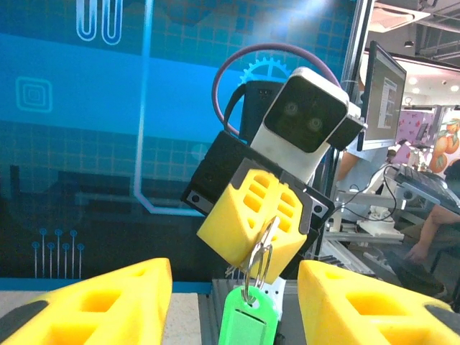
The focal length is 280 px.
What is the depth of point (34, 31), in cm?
61.2
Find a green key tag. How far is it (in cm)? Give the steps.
Location: (248, 325)
Edge pixels: (223, 315), (278, 315)
Apparent span = 278 - 223 = 55 px
True span ~ 2.1 cm
Depth = focal length * true span / apparent span = 280 * 2.1 / 55 = 10.7 cm
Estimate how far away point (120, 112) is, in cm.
68.3
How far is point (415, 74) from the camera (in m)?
4.31
